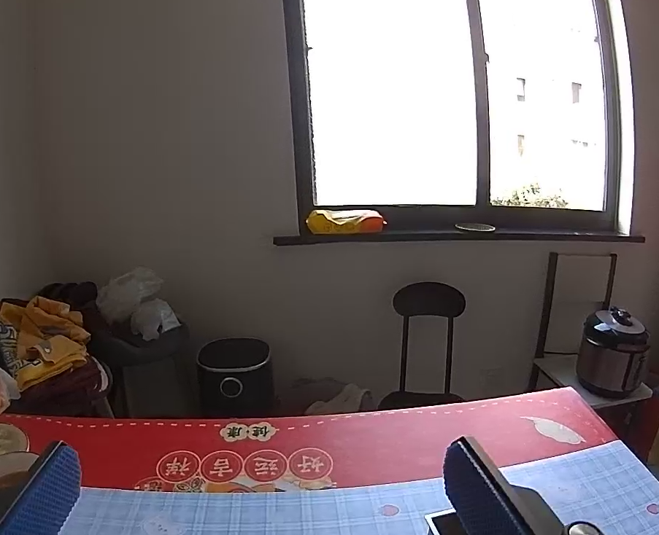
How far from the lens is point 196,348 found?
4.806ft

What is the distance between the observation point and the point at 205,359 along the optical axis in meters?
1.322

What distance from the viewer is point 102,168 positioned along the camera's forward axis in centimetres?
130.2

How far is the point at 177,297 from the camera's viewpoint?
1425mm

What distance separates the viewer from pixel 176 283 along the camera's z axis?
1417 millimetres

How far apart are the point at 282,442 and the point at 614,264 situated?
160.1 cm

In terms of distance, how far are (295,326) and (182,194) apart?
571mm

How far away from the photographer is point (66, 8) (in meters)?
1.141

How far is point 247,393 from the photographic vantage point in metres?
1.288

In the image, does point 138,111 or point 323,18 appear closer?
point 138,111

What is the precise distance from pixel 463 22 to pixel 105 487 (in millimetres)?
1779

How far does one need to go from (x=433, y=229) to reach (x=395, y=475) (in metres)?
1.029

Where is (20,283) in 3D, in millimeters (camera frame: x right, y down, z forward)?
(-897, 29, 1091)

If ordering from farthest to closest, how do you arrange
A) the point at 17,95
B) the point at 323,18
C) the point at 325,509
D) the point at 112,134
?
1. the point at 323,18
2. the point at 112,134
3. the point at 17,95
4. the point at 325,509

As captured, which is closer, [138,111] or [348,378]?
[138,111]

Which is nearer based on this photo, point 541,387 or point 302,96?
point 302,96

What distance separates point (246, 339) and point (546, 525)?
1.442 meters

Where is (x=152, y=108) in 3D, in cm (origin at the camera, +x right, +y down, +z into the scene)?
(-53.9, -52.0, 128.9)

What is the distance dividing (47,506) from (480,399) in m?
1.804

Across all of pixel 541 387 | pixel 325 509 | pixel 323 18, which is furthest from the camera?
pixel 541 387

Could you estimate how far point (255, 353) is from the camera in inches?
53.52

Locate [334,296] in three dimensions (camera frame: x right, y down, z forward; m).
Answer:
(0.017, 0.095, 1.495)

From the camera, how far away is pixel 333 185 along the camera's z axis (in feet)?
5.130
